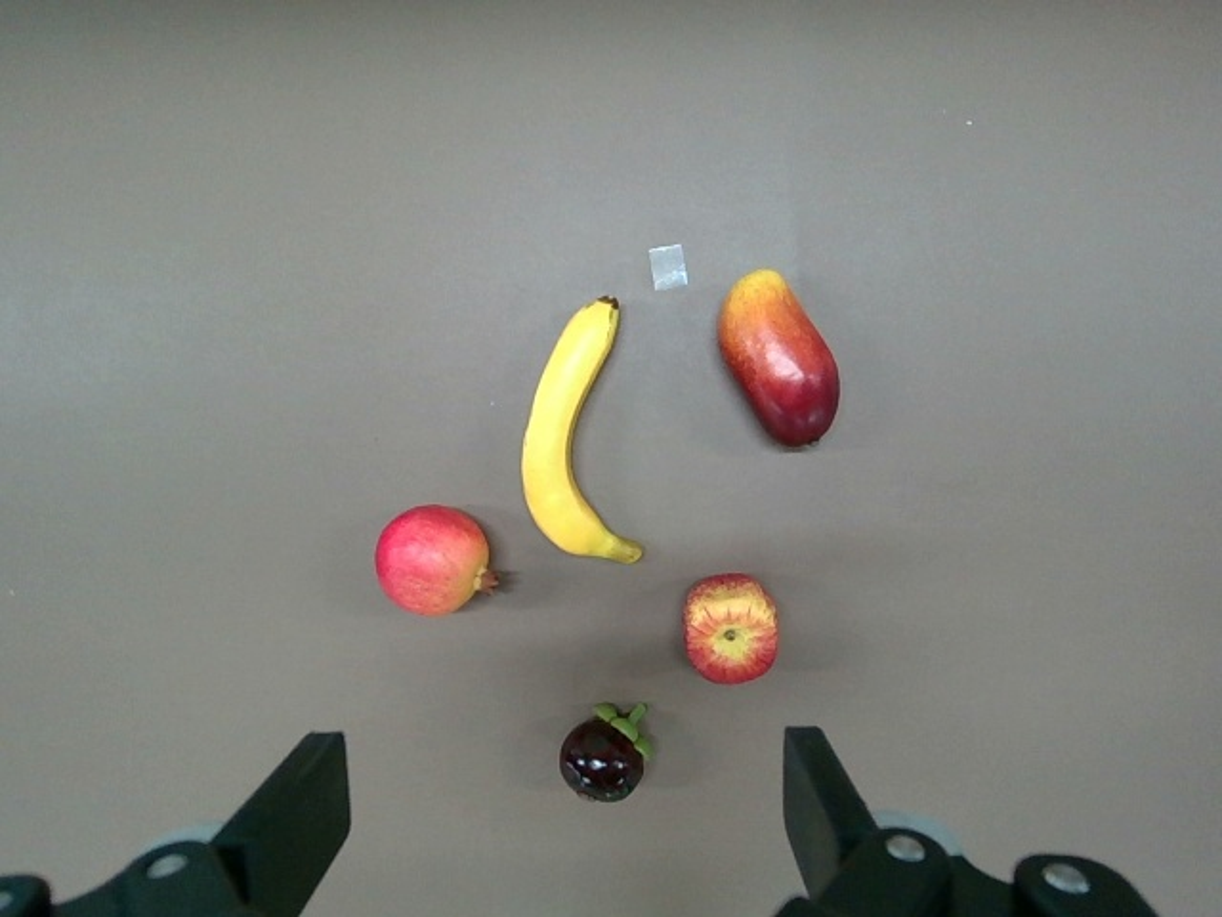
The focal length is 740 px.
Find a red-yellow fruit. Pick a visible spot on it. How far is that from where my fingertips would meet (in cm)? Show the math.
Where the fingertips would meet: at (570, 746), depth ≈ 16.4 cm
Red-yellow fruit: at (783, 363), depth ≈ 47.7 cm
Ahead = object depth - fingertip depth = 47.7 - 16.4 = 31.3 cm
Right of the fingertips ≈ 11.8 cm
Down from the fingertips ≈ -12.9 cm
Total distance = √(ahead² + right² + down²) = √(31.3² + 11.8² + (-12.9)²) = 35.9 cm
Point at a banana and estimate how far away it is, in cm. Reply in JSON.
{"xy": [562, 514], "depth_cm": 51.9}
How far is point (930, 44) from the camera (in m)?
0.503
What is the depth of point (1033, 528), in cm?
52.9
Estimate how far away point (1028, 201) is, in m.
0.509
